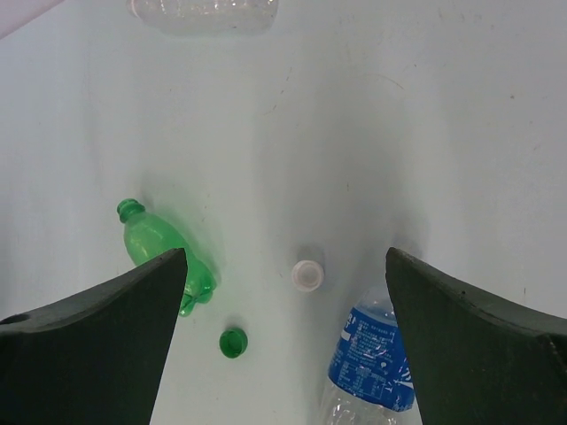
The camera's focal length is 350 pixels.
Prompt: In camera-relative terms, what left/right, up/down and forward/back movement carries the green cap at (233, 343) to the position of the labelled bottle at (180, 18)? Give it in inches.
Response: left: 3.1 inches, up: 15.7 inches, forward: 2.4 inches

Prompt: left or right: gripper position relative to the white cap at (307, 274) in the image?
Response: left

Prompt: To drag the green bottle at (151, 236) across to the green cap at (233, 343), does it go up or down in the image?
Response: down

